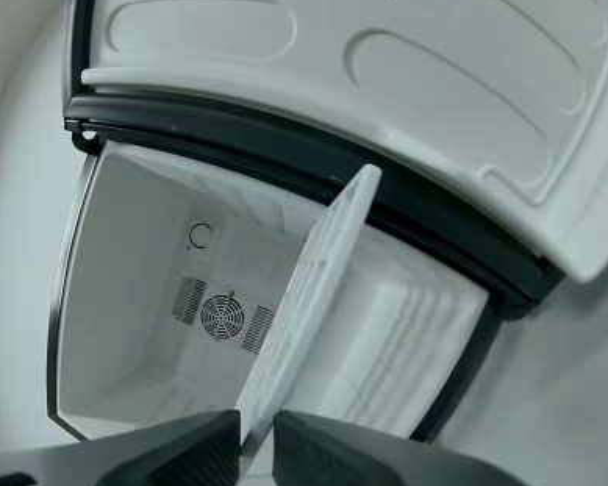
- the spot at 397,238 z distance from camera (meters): 0.207
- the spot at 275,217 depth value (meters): 0.277
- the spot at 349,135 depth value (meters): 0.141
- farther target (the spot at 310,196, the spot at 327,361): spot at 327,361
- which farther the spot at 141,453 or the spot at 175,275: spot at 175,275
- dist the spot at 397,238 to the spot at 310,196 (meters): 0.082
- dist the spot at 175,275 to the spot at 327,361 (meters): 0.324
